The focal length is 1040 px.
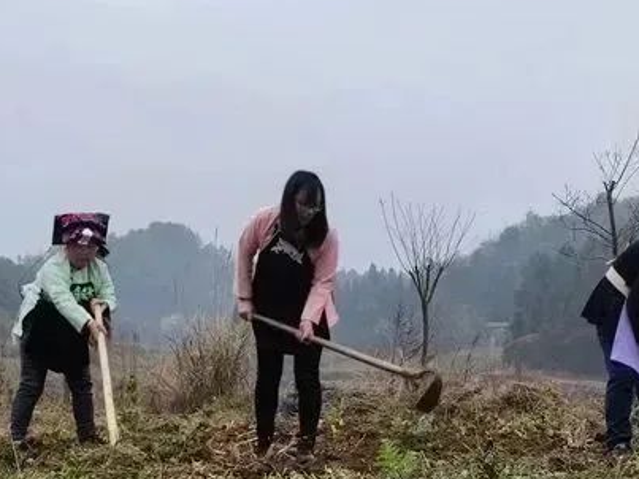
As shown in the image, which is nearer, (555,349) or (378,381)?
(378,381)

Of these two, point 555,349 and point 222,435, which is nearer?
point 222,435

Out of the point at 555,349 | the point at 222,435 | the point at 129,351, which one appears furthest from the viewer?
the point at 555,349

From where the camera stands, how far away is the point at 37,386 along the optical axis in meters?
6.19

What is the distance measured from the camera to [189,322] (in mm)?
10925

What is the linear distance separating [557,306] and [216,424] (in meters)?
19.8

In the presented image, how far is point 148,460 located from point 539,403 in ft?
12.8

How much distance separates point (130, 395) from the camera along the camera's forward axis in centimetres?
1047

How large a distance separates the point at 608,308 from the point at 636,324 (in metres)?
0.38

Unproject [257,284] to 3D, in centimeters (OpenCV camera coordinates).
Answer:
(-33, 24, 556)

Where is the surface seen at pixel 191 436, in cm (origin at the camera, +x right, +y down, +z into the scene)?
(-82, 126, 662)

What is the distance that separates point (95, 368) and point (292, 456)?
35.7ft

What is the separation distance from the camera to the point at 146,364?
11.4 m

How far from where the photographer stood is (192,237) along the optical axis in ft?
175

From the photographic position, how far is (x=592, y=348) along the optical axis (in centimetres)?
2366

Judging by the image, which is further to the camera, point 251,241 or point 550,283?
point 550,283

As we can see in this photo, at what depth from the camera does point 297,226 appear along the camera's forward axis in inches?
211

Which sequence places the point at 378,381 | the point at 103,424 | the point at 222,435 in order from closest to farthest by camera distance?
the point at 222,435 → the point at 103,424 → the point at 378,381

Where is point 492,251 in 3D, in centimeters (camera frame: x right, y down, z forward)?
(695, 48, 4232)

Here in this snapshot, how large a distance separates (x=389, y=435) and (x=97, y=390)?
19.4ft

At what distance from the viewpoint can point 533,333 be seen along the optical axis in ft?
84.2

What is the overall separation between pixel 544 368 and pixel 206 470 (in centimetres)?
1820

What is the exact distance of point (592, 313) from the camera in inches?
239
